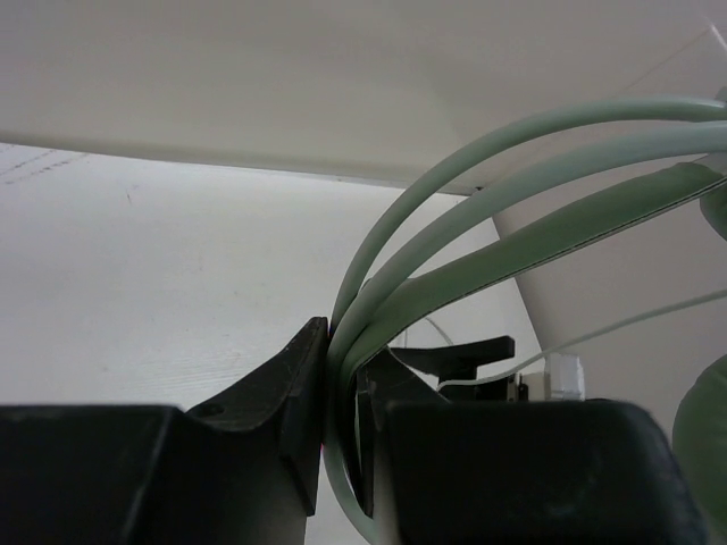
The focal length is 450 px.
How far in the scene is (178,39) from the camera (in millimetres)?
487

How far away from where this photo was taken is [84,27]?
0.445 m

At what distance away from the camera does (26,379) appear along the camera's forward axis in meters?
0.465

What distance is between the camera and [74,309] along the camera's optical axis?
1.688 ft

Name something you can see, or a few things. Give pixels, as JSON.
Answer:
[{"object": "headband", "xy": [489, 216]}]

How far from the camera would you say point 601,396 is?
0.934m

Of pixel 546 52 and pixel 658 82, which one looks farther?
pixel 658 82

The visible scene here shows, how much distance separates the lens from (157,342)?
55.1cm

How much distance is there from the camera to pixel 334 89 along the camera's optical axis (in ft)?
2.078

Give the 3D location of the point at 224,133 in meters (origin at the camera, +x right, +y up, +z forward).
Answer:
(-0.210, 0.214, 0.652)

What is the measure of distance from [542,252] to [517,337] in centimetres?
90.1

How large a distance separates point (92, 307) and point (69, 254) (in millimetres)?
72

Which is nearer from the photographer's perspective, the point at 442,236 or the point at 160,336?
the point at 442,236

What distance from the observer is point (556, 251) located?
106mm

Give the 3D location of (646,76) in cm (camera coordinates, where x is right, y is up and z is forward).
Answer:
(53.1, 38.3, 83.2)

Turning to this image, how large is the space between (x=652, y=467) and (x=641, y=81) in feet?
3.372

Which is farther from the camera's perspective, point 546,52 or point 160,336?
point 546,52

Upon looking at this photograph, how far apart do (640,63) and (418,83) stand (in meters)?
0.441
